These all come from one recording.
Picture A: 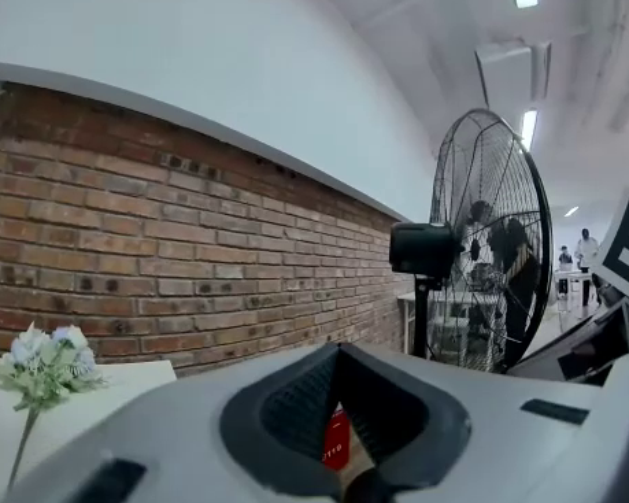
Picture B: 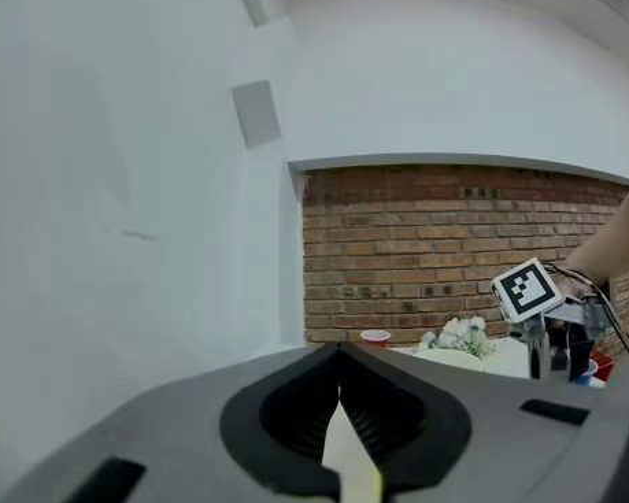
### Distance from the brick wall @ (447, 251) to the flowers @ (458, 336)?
16.7 inches

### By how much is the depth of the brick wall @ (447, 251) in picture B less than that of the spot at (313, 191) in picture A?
12.9 inches

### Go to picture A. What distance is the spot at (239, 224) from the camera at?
30.4 inches

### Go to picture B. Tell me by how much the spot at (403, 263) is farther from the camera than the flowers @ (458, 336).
13.9 inches

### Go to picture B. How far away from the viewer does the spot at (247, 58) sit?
23.7 inches

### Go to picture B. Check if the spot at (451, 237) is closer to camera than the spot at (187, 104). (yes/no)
no

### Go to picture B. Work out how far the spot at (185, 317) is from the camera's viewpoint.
18.2 inches

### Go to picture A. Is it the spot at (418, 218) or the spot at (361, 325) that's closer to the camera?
the spot at (361, 325)

